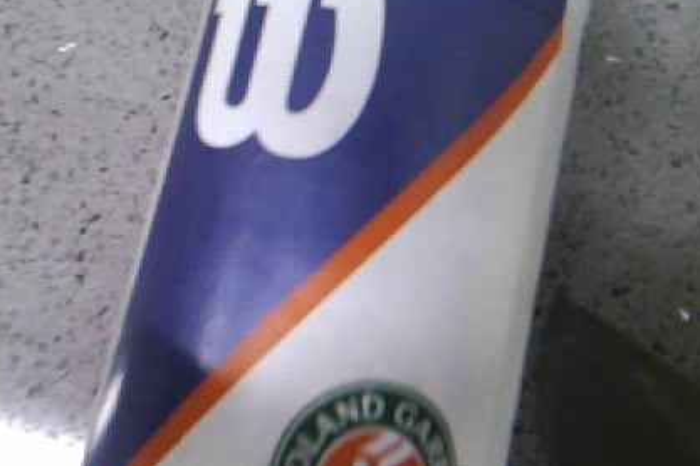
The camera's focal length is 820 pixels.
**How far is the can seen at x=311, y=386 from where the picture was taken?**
Roughly 0.120 m.

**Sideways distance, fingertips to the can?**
Right 0.006 m.

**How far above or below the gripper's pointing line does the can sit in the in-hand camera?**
Down 0.004 m.

